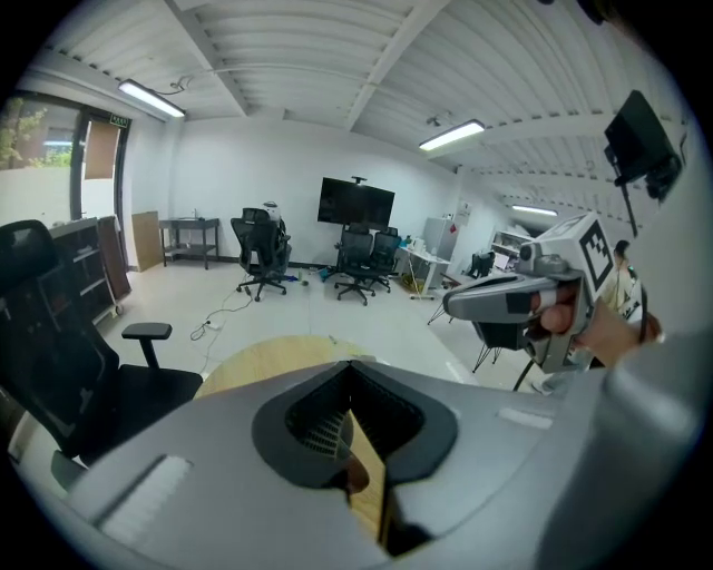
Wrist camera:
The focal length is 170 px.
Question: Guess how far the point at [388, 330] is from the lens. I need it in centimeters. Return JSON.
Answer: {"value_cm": 191.7}

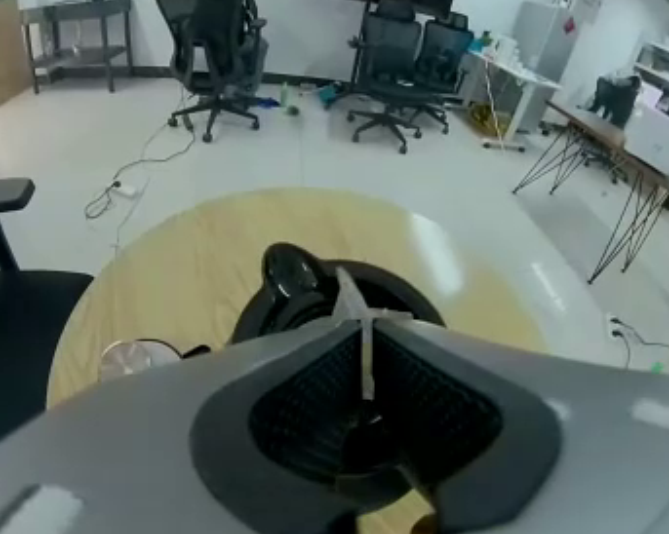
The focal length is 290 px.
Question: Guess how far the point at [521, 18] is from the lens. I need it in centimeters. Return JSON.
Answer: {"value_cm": 206.9}

